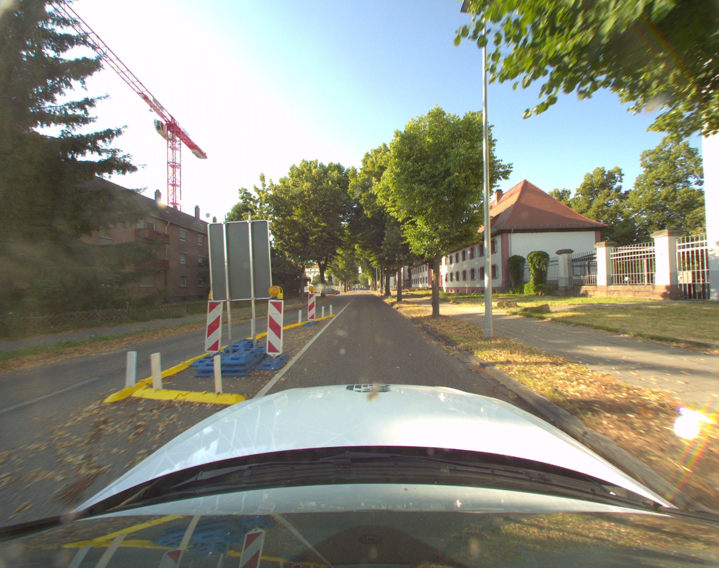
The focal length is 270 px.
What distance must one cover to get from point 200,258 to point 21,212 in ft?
91.3

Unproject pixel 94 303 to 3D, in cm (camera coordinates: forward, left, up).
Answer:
(1114, 1119, -88)

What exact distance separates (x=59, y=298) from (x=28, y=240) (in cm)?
298

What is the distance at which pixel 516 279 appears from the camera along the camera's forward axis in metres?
27.0

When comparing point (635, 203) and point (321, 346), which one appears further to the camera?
point (635, 203)

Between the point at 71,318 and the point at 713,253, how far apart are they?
1031 inches

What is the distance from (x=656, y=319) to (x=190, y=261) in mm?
40610

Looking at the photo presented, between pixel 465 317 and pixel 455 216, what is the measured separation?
4.02 metres

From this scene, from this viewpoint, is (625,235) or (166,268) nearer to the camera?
(166,268)

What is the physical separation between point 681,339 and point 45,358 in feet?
44.6

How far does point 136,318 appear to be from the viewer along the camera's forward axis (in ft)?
39.3

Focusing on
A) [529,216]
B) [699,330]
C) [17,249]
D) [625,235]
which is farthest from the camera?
[625,235]

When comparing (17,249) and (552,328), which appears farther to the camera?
(17,249)

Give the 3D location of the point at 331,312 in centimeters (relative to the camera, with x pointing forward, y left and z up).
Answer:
(1656, 204, -182)

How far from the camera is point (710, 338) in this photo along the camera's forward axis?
5706 millimetres

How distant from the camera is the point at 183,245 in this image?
3281 centimetres

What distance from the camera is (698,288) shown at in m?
14.6

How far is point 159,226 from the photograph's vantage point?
28998mm

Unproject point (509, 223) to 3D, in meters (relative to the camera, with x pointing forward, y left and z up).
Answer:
(29.57, -16.00, 6.42)

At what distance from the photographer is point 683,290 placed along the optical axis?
14408mm

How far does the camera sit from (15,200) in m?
9.93

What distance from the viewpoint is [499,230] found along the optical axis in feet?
97.3

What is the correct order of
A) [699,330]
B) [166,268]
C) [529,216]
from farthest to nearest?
[529,216] → [166,268] → [699,330]
